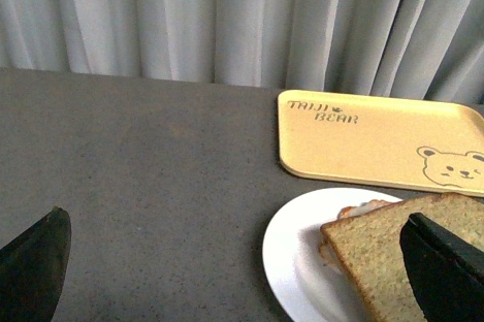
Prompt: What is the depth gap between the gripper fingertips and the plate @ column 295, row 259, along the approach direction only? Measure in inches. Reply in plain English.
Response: The forward offset of the plate @ column 295, row 259 from the gripper's fingertips along the tool axis is 7.7 in.

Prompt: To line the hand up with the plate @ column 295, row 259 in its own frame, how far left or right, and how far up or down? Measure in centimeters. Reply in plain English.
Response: The in-plane displacement from the gripper axis to the plate @ column 295, row 259 amounts to 8.4 cm to the right and 22.0 cm down.

